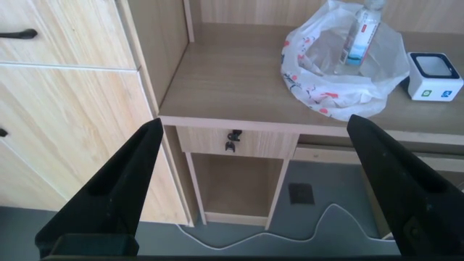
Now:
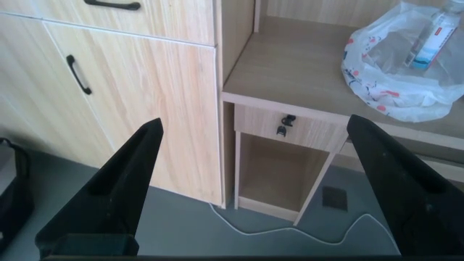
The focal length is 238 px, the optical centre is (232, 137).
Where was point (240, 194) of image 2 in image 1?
[205, 210]
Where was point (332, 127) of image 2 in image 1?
[280, 136]
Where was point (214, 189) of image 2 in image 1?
[177, 210]
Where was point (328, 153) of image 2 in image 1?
[282, 160]
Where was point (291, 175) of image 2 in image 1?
[255, 179]
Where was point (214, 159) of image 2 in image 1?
[168, 183]
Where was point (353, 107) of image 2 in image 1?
[297, 113]
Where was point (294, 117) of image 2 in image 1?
[240, 132]
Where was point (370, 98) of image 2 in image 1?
[312, 101]
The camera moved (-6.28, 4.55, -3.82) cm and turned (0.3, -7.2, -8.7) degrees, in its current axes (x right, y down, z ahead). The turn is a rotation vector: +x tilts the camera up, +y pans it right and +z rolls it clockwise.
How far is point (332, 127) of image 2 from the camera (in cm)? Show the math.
In image 1: (280, 136)
Lens distortion: small
Without the rotation = (280, 136) rotated by (-0.3, 7.2, 8.7) degrees = (311, 147)
Parallax in x = 311 − 332 = -21 px
Pixels from centre = 311 − 232 = 79 px
Depth = (focal length × move right − pixels from centre × move ahead) / parallax = (238 × (-6.28) − 79 × (-3.82)) / (-21) = (-1494.64 − (-301.78)) / (-21) = -1192.86 / (-21) = 56.8 cm
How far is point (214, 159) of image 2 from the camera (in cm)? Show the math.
In image 1: (168, 183)
Lens distortion: small
Without the rotation = (168, 183) rotated by (-0.3, 7.2, 8.7) degrees = (193, 175)
Parallax in x = 193 − 214 = -21 px
Pixels from centre = 193 − 232 = -39 px
Depth = (focal length × move right − pixels from centre × move ahead) / parallax = (238 × (-6.28) − (-39) × (-3.82)) / (-21) = (-1494.64 − 148.98) / (-21) = -1643.62 / (-21) = 78.3 cm
